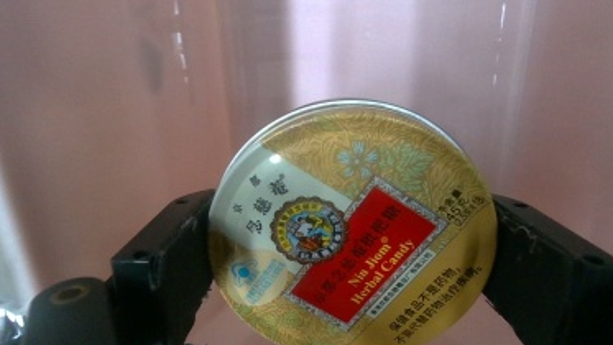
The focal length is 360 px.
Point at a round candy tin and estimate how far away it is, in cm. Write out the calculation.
Location: (354, 211)
Endpoints: (211, 230), (495, 230)
Span in pixels = 495 − 211 = 284 px
True span ≈ 6.6 cm
Distance = focal length × true span ÷ span in pixels = 360 × 6.6 ÷ 284 = 8.4 cm
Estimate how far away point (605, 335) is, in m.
0.066
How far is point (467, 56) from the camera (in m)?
0.164
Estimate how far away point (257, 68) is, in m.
0.177
